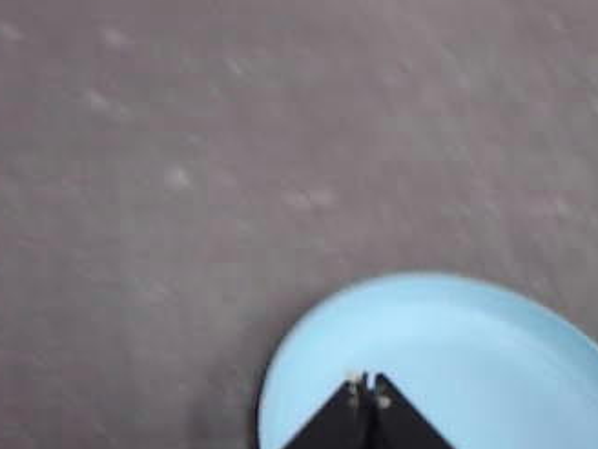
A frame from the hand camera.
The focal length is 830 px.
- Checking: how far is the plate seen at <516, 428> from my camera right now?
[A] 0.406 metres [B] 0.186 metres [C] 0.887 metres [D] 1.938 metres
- A
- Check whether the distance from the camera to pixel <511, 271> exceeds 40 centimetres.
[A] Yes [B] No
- A
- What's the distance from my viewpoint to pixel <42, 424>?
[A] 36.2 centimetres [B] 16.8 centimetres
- A
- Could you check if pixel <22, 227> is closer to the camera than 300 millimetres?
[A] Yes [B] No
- B
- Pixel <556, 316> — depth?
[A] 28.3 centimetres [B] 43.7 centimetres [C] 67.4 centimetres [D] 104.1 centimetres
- B
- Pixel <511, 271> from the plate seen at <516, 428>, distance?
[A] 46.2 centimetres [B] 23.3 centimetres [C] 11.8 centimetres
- C
